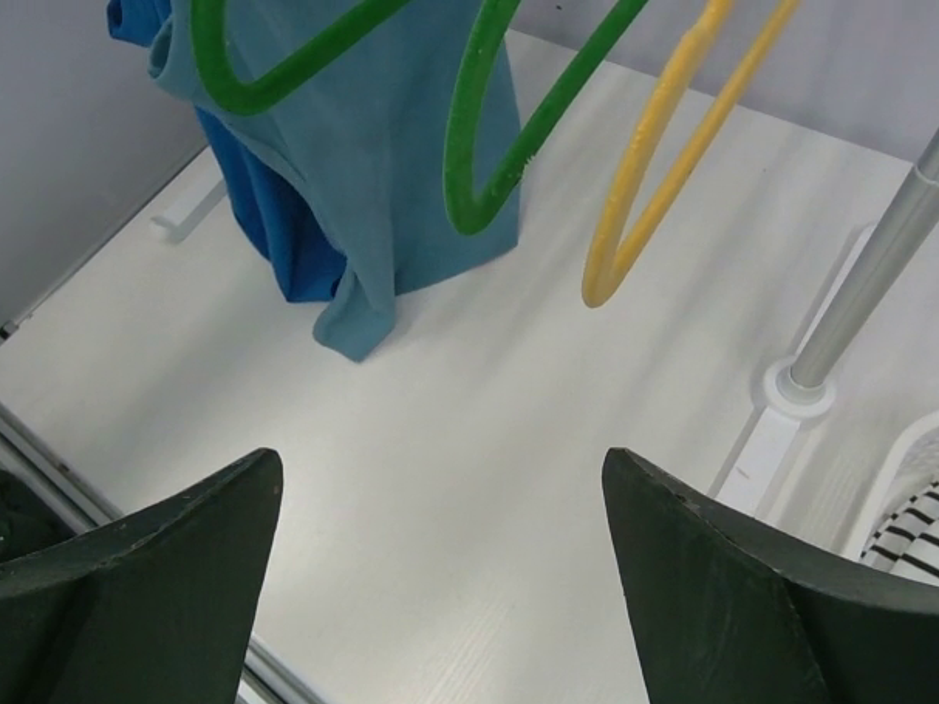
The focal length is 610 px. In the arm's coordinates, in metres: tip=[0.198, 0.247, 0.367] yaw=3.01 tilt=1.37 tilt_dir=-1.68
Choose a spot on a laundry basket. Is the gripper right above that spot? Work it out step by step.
Laundry basket: pixel (918, 457)
Spot straight below the gripper: (506, 625)
Offset right in the picture ≈ 0.302 m
Offset up in the picture ≈ 0.101 m
Picture right, in the arm's axes = (cos(yaw), sin(yaw)) = (cos(3.01), sin(3.01)) = (-0.991, 0.131)
Picture up, in the arm's axes = (-sin(yaw), cos(yaw)) = (-0.131, -0.991)
Move = offset right * picture right + offset up * picture up = 0.302 * (-0.991, 0.131) + 0.101 * (-0.131, -0.991) = (-0.313, -0.061) m
Goal = tip + move = (0.198, 0.247) + (-0.313, -0.061) = (-0.115, 0.186) m
Distance to move = sqrt((-0.313)^2 + (-0.061)^2) = 0.319 m
Lined up (within 0.02 m)? 0.319 >= 0.02, so no
